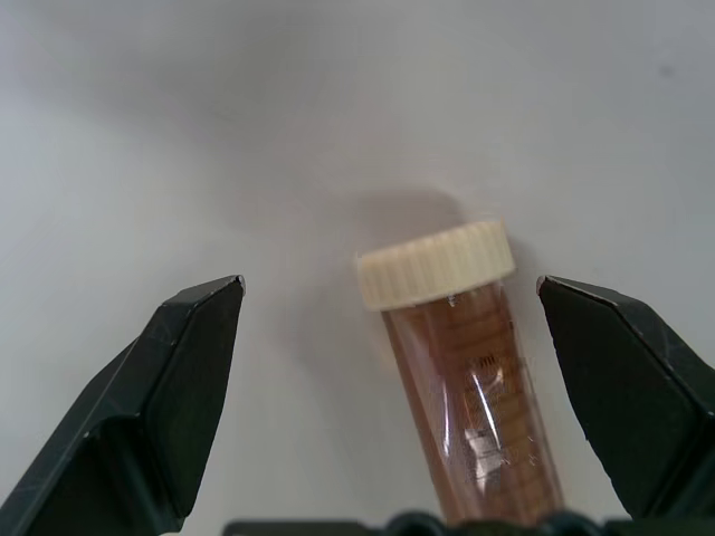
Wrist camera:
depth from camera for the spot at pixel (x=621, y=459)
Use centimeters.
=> Its depth is about 7.3 cm.
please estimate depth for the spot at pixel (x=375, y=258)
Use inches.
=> Around 4.1 in.
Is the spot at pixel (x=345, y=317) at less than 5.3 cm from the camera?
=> no
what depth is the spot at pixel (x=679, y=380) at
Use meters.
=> About 0.062 m from the camera.
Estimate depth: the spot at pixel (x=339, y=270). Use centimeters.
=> Approximately 12.1 cm.
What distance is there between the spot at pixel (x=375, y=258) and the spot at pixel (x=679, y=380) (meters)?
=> It's about 0.063 m.
